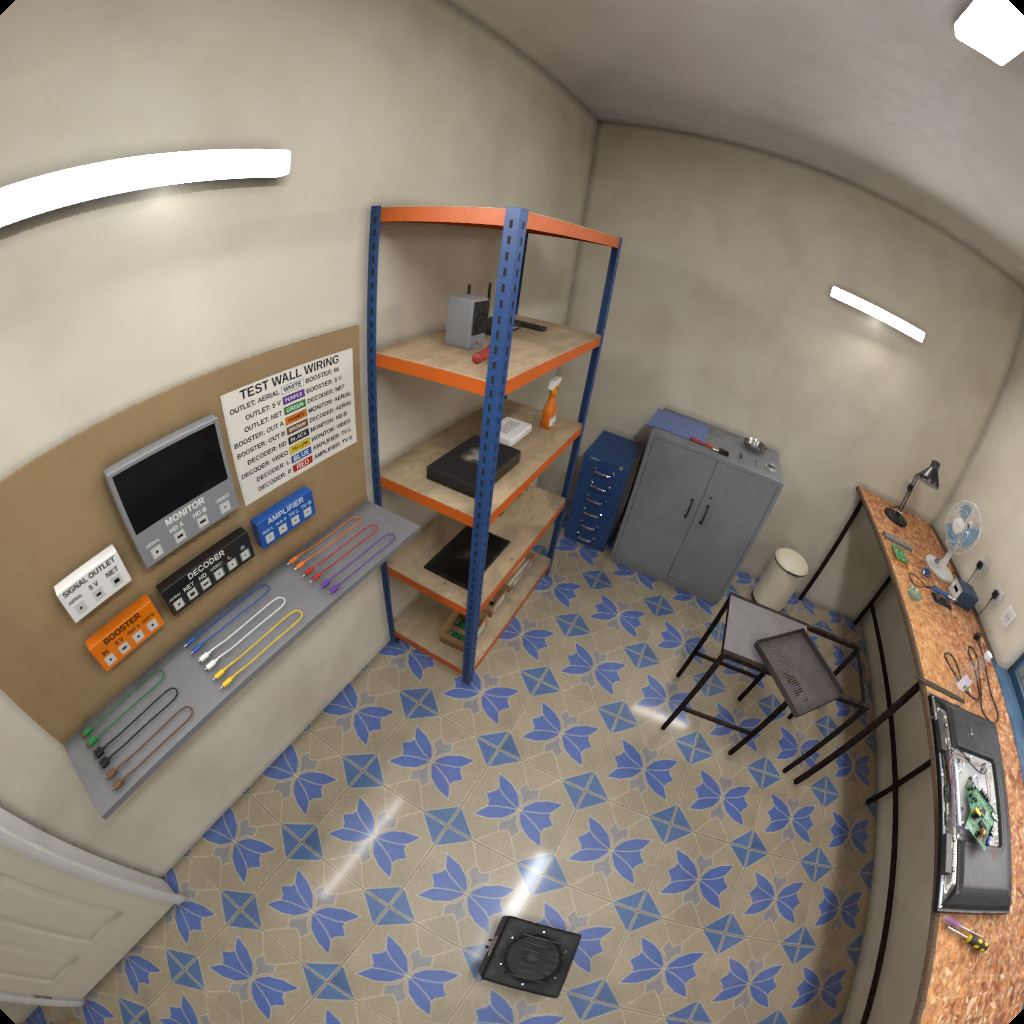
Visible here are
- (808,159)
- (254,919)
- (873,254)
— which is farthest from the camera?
(873,254)

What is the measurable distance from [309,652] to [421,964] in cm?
122.6

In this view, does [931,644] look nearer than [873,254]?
Yes

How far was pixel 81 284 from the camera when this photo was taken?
38.9 cm

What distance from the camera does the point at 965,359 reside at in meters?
1.304

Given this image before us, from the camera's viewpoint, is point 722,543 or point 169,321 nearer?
point 169,321

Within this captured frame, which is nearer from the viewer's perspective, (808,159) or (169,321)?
(169,321)

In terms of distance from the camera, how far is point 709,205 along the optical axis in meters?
1.706

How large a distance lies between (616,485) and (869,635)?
2154mm

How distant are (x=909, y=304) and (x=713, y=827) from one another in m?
2.726

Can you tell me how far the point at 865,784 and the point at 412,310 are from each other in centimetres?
300.1

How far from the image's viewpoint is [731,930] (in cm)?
92.9

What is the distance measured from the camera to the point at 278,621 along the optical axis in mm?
970

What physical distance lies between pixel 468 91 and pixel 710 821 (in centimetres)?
286.6

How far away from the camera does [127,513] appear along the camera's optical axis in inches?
24.15

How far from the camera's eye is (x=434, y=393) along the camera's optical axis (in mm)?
1561

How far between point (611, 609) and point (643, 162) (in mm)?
2520

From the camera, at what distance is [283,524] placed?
105.4 centimetres

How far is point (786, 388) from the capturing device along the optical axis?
6.576ft

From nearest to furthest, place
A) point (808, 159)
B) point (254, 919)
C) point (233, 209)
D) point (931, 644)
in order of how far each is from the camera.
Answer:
point (233, 209), point (254, 919), point (931, 644), point (808, 159)

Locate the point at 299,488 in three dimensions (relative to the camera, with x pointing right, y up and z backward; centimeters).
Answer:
(-59.8, 6.6, -110.9)

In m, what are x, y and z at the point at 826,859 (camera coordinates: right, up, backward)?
(1.417, -1.565, -1.103)

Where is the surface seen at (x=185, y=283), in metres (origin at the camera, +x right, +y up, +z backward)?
(-0.638, 0.447, -0.586)
